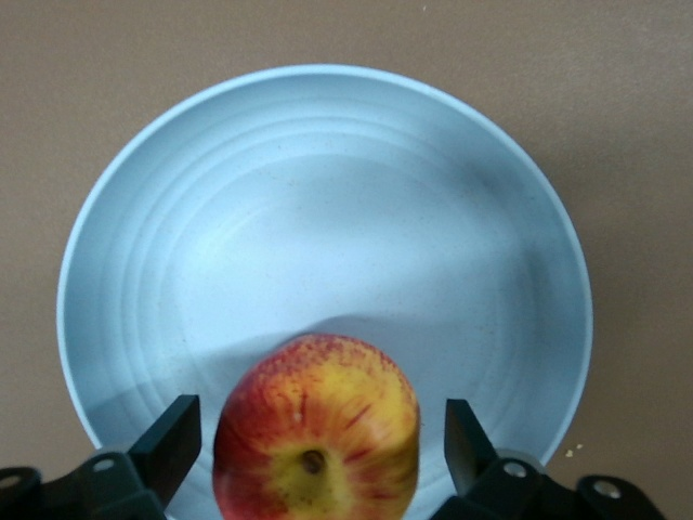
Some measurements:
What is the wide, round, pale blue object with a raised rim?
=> It is a plate or shallow dish.
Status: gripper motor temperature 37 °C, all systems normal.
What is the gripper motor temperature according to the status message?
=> 37 °C
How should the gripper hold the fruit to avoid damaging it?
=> Gently, to avoid bruising it.
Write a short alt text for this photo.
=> A red and yellow apple sits on a light blue plate between two black gripper fingers.
How far is the apple @ (x=316, y=429) from where the picture was taken in mm? Reply in plain English.
=> Its depth is about 123 millimetres.
